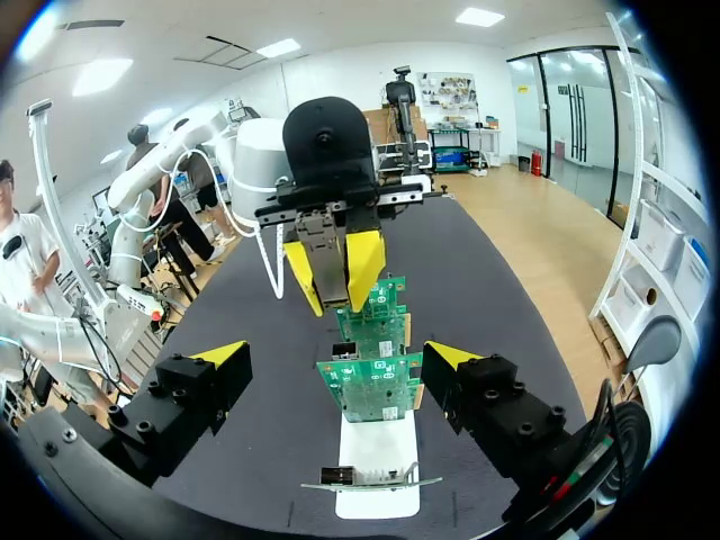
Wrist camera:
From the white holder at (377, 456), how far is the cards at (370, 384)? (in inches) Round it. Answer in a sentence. Between the white holder at (377, 456) and the cards at (370, 384), the distance is 5 in.
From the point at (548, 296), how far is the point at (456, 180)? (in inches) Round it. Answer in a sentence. Between the point at (548, 296) and the point at (456, 180), the distance is 94 in.
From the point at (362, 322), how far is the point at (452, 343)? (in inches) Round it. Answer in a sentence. Between the point at (362, 322) and the point at (452, 343), the distance is 6 in.
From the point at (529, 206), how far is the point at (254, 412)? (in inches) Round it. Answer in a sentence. Between the point at (529, 206) and the point at (254, 412), the distance is 115 in.
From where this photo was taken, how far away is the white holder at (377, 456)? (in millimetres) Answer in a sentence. The white holder at (377, 456) lies at roughly 176 mm from the camera.
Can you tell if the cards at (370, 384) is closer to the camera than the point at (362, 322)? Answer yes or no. yes
